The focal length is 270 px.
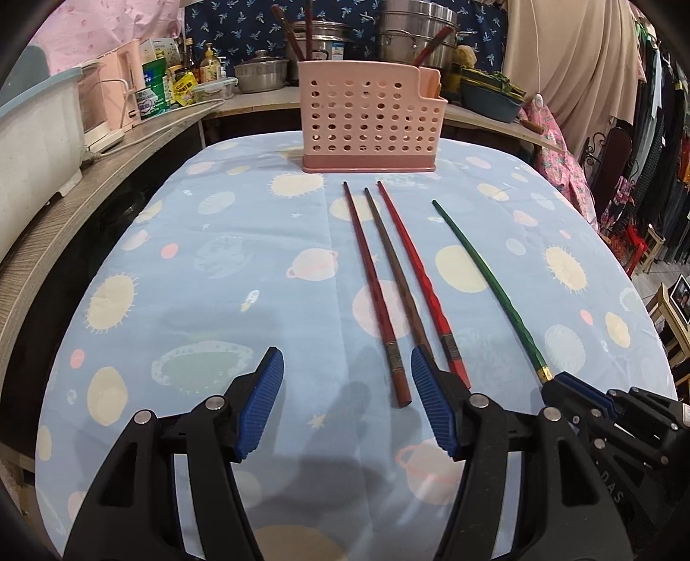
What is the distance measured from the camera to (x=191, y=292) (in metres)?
0.182

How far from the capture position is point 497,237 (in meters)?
0.238

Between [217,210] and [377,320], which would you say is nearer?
[377,320]

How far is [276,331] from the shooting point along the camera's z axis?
164 mm

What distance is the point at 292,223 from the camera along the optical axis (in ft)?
0.786

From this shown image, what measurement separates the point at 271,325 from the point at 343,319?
48 mm

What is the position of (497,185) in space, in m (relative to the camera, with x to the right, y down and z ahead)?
(0.222, -0.138, 0.325)

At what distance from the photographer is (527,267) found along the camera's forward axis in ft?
0.695

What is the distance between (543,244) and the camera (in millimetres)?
236

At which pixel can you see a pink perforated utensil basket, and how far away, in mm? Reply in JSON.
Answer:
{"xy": [369, 123], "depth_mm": 275}

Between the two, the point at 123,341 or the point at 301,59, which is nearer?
the point at 123,341

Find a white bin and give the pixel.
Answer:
(34, 143)

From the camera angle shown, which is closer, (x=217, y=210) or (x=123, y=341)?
(x=123, y=341)

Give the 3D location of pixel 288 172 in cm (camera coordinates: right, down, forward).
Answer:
(-7.3, -13.5, 31.2)

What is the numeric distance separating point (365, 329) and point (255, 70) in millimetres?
875

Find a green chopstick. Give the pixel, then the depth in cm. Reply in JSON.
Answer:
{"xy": [487, 281], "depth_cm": 19.8}

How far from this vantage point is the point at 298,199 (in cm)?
26.9

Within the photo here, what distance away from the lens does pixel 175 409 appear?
0.399 ft

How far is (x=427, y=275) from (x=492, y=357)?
81 millimetres

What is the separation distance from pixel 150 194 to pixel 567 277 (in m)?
0.732
